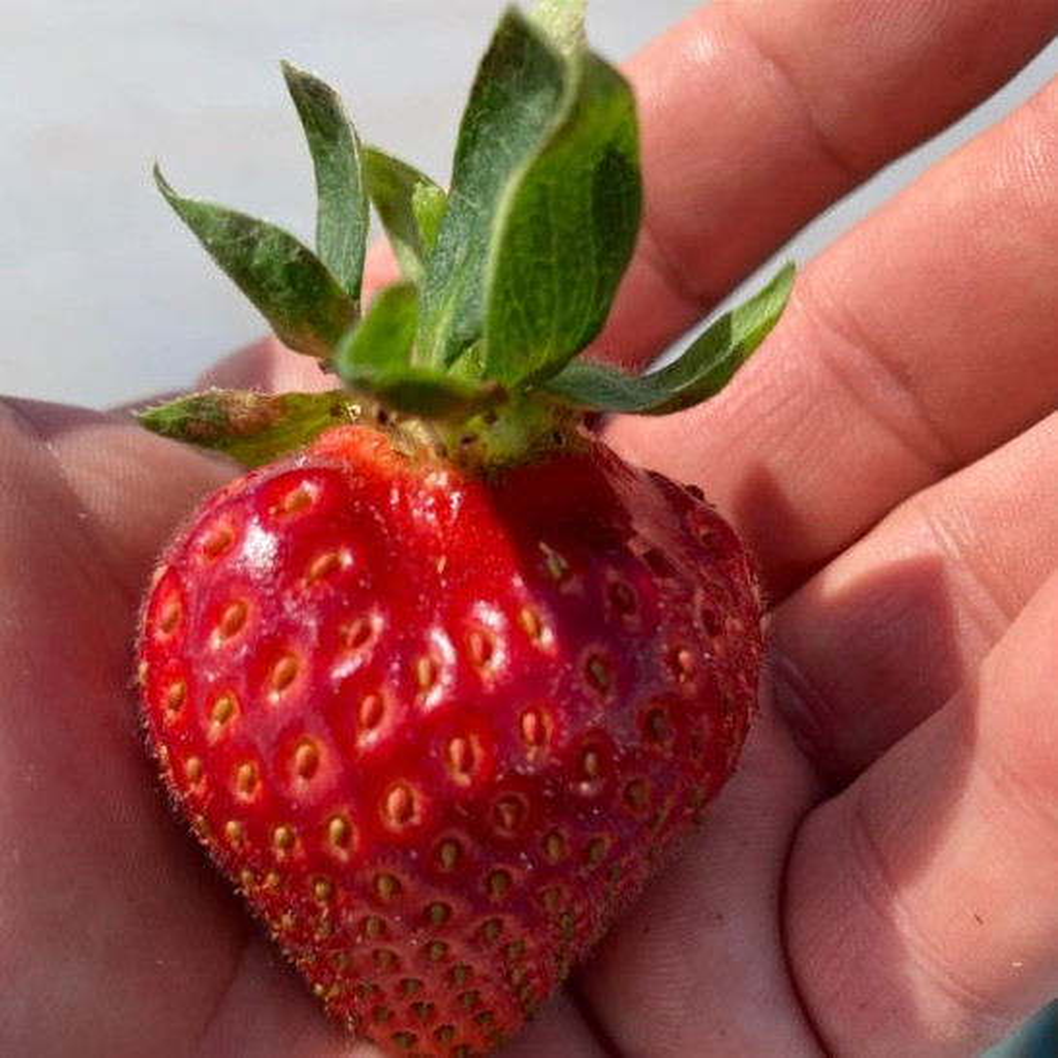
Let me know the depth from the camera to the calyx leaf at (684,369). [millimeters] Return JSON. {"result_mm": 190}
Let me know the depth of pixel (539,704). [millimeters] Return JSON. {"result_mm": 181}
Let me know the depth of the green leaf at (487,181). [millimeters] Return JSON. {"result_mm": 177}
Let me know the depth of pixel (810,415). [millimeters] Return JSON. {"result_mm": 250}
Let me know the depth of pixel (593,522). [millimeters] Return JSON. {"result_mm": 189}
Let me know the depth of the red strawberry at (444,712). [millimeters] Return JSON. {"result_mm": 179}
